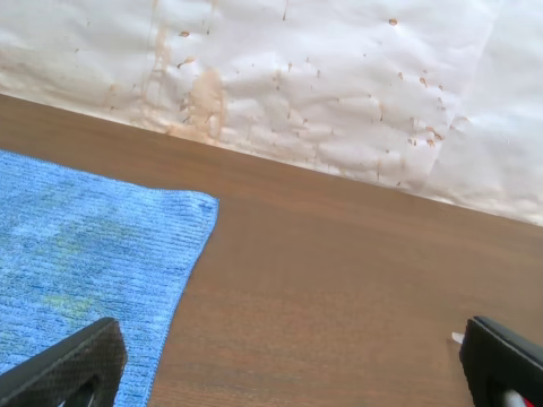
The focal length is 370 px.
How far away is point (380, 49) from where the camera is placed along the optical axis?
546 millimetres

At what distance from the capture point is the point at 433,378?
310 mm

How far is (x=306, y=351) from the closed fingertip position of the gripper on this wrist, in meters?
0.229

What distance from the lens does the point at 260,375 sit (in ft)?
0.909

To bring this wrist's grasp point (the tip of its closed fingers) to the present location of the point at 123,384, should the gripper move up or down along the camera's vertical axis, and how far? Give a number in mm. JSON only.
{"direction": "down", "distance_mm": 86}

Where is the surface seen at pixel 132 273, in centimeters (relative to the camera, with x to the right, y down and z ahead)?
(-12.5, 6.3, 33.4)

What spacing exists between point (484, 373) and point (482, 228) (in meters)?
0.589

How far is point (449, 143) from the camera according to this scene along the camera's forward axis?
0.601 metres

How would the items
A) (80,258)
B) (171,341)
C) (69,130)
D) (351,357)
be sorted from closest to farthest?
(171,341)
(351,357)
(80,258)
(69,130)

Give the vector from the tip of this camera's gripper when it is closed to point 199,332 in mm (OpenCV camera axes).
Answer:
(-61, 69, 202)

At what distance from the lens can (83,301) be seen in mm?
298

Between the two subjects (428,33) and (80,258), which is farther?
(428,33)

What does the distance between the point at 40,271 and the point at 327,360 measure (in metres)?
0.252

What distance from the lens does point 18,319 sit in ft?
0.892

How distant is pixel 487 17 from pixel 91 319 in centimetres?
62.3

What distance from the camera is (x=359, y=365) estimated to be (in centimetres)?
30.5

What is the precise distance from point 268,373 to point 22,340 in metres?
0.176

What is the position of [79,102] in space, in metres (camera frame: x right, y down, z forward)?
(-0.315, -0.167, 0.612)

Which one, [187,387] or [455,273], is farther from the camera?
[455,273]

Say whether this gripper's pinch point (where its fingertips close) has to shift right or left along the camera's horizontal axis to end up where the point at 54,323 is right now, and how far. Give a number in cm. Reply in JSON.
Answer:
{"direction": "left", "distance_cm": 16.4}

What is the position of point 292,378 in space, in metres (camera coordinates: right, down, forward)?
(0.016, 0.135, 0.282)

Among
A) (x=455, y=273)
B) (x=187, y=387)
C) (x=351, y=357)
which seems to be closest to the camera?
(x=187, y=387)

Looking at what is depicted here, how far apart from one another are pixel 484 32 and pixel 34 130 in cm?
66.6

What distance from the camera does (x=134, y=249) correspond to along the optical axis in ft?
1.186

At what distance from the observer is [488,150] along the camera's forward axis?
1.983 ft

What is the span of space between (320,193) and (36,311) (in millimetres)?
391

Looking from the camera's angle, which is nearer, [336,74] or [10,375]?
[10,375]
